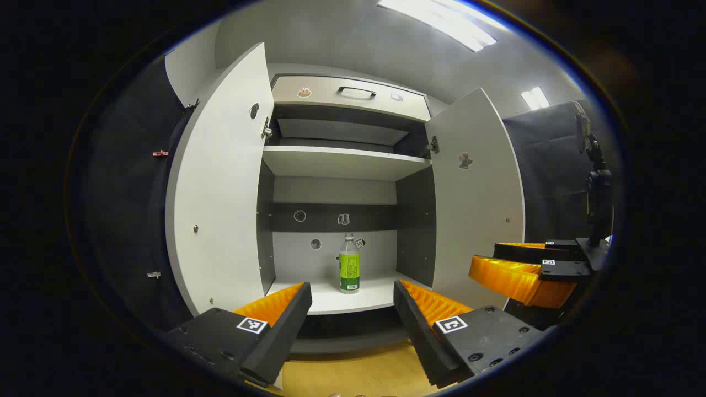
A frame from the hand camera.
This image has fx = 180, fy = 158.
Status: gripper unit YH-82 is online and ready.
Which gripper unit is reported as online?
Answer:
YH-82
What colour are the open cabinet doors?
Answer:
White
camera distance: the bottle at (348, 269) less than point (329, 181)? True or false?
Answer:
true
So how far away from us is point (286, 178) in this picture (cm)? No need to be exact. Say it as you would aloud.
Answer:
sixty-four centimetres
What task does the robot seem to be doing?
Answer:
Placing or fetching a bottle in a cabinet
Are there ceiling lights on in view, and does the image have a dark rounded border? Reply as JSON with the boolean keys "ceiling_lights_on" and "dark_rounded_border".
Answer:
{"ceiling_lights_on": true, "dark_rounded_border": true}
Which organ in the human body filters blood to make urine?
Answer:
The kidney
